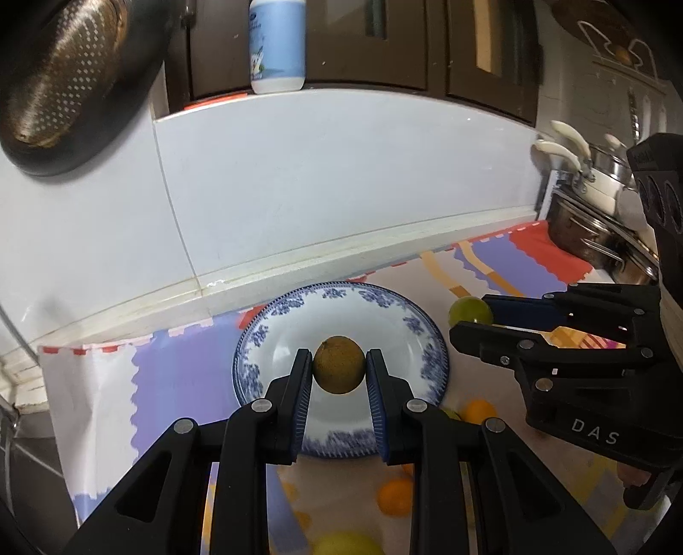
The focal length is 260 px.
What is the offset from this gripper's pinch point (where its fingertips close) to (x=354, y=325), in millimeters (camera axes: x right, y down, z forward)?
(18, 6, 165)

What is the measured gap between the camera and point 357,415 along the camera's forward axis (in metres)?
0.21

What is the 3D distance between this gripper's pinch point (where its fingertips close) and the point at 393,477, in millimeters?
130

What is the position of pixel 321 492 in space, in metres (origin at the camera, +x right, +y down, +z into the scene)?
(-0.014, 0.159, 0.161)

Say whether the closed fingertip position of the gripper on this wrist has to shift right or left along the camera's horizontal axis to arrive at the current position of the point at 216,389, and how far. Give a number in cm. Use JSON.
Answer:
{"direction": "left", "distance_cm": 12.3}

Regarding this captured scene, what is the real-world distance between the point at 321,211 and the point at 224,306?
0.538ft

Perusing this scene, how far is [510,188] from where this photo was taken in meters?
0.42

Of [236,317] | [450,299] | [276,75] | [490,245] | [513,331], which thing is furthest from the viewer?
[490,245]

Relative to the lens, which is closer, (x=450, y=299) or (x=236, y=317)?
(x=236, y=317)

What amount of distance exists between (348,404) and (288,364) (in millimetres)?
74

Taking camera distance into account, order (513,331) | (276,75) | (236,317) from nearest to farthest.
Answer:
(513,331)
(276,75)
(236,317)

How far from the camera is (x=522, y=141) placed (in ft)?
1.17

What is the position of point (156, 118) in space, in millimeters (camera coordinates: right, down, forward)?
(-170, -160, 161)

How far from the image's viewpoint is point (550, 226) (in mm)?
469

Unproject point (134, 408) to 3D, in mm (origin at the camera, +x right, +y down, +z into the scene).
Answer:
(-225, 131, 201)

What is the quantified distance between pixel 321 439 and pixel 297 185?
0.25 metres

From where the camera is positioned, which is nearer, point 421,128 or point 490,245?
point 421,128

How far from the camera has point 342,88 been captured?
259mm

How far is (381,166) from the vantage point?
11.58 inches

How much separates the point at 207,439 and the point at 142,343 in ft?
0.93

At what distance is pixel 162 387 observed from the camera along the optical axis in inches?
8.91

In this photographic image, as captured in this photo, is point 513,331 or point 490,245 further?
point 490,245

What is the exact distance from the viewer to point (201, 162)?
0.682ft

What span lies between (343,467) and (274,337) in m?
0.16

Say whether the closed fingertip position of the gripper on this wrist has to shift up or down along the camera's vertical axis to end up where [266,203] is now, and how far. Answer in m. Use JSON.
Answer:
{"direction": "up", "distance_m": 0.128}

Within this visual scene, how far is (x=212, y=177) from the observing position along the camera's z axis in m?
0.22

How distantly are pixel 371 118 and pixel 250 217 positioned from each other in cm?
17.7
